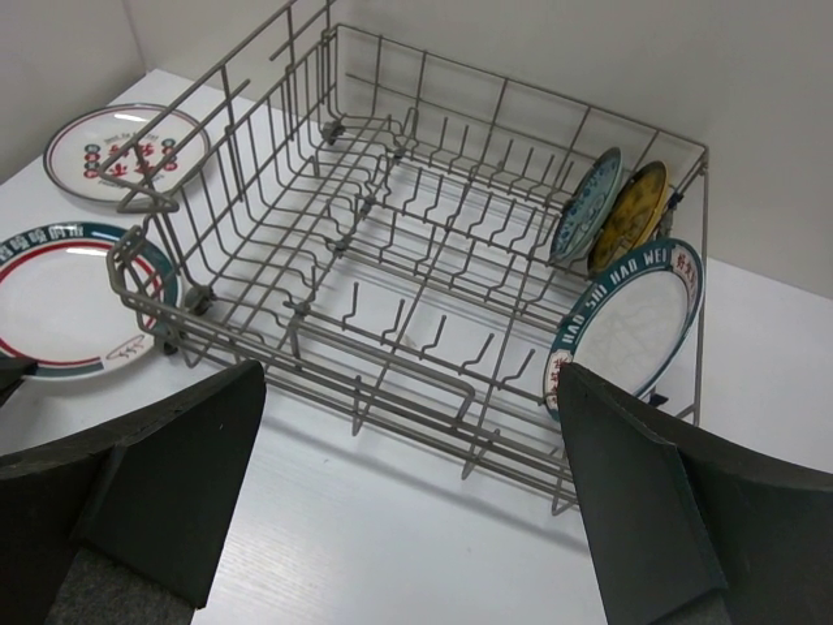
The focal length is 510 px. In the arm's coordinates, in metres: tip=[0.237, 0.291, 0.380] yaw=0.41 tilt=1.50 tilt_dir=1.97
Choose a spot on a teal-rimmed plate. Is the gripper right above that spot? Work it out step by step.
Teal-rimmed plate: at (626, 328)
Spot straight below the gripper: (380, 575)
Offset right in the picture ≈ 0.225 m
Offset up in the picture ≈ 0.205 m
Picture right, in the arm's axes = (cos(yaw), sin(yaw)) = (cos(0.41), sin(0.41)) = (0.917, 0.399)
Picture up, in the arm's axes = (-sin(yaw), cos(yaw)) = (-0.399, 0.917)
Move = offset right × picture right + offset up × picture up = 0.225 × (0.917, 0.399) + 0.205 × (-0.399, 0.917) = (0.125, 0.278) m
New position = tip + move = (0.237, 0.291) + (0.125, 0.278) = (0.362, 0.569) m
Distance to move = √(0.125² + 0.278²) = 0.305 m
Lined up (within 0.02 m)? 0.305 ≥ 0.02, so no
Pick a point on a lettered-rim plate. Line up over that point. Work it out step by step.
Lettered-rim plate: at (667, 254)
Spot straight below the gripper: (380, 575)
Offset right in the picture ≈ 0.247 m
Offset up in the picture ≈ 0.247 m
Picture right, in the arm's axes = (cos(yaw), sin(yaw)) = (cos(0.41), sin(0.41)) = (0.917, 0.399)
Picture up, in the arm's axes = (-sin(yaw), cos(yaw)) = (-0.399, 0.917)
Move = offset right × picture right + offset up × picture up = 0.247 × (0.917, 0.399) + 0.247 × (-0.399, 0.917) = (0.128, 0.325) m
New position = tip + move = (0.237, 0.291) + (0.128, 0.325) = (0.365, 0.616) m
Distance to move = √(0.128² + 0.325²) = 0.349 m
Lined up to begin with (within 0.02 m)? 0.349 ≥ 0.02, so no
